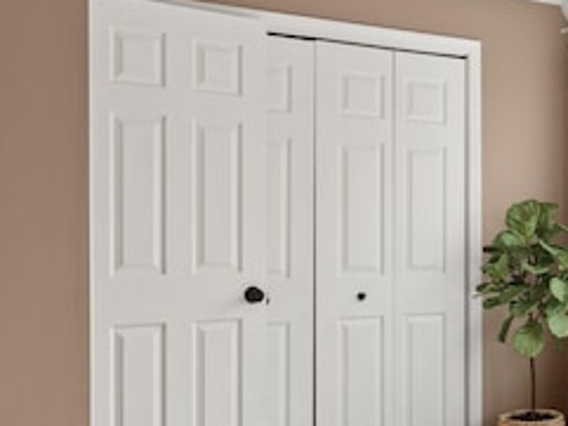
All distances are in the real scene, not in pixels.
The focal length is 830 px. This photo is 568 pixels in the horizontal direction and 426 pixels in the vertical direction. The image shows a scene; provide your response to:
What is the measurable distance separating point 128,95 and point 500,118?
1.94 meters

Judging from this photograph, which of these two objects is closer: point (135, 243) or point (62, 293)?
point (62, 293)

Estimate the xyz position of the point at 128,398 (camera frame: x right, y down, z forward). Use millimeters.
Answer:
(-621, 778, 3628)

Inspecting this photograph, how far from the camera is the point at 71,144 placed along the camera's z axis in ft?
8.24

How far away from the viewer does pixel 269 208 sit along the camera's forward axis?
3.96 meters

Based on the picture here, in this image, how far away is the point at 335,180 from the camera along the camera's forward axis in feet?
13.4

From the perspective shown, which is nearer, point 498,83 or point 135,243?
point 135,243

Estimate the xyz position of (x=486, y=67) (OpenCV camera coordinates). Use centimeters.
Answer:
(109, -79, 440)

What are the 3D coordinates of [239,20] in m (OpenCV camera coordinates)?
(-0.18, -0.85, 3.86)

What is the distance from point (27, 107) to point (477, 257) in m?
2.58

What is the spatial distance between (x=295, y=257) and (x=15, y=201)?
1.74 m

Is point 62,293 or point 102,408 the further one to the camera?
point 102,408

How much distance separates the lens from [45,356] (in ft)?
8.13

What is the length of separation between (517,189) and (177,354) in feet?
6.60

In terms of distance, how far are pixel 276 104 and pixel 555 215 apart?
5.01ft

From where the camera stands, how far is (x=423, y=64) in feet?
14.0

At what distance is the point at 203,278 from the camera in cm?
377

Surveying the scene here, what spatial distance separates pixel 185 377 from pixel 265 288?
54cm

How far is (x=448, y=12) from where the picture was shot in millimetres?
4337

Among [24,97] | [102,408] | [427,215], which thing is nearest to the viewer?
[24,97]

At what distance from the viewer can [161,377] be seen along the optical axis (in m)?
3.69

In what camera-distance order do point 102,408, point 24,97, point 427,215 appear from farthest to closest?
1. point 427,215
2. point 102,408
3. point 24,97

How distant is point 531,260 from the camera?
13.3 ft
